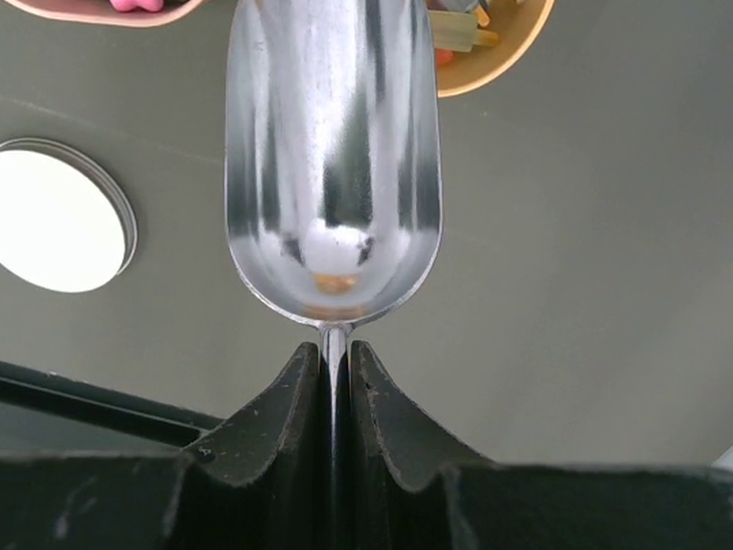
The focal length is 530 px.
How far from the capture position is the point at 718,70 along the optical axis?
22.0cm

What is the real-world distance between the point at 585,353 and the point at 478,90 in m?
0.17

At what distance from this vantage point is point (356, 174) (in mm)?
117

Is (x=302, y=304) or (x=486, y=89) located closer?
(x=302, y=304)

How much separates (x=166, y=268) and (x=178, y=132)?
8.0 centimetres

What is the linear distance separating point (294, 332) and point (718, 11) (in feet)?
0.81

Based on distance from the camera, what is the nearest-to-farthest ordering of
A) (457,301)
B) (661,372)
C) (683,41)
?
(683,41) < (457,301) < (661,372)

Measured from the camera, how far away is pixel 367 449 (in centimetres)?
7.7

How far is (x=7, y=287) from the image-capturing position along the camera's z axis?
0.30 meters

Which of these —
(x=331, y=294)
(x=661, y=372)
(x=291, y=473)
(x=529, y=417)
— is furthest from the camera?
(x=529, y=417)

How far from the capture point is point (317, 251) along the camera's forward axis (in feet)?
0.38

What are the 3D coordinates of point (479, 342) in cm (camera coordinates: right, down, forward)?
(6.4, 3.8, 30.6)

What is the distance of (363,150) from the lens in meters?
0.12

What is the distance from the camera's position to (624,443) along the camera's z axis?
1.138 ft

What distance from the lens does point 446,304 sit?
11.52 inches

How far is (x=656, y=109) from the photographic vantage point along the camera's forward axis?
22.9cm

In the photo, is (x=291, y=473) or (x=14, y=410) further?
(x=14, y=410)

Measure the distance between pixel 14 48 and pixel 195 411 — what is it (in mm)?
234

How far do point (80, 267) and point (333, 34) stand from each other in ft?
0.73

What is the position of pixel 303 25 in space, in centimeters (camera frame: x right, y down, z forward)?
(-1.4, -5.5, 11.7)

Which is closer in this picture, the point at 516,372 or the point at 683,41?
the point at 683,41

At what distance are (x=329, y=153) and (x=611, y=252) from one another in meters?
0.20

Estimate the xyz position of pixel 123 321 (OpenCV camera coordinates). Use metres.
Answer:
(-0.146, 0.028, 0.313)
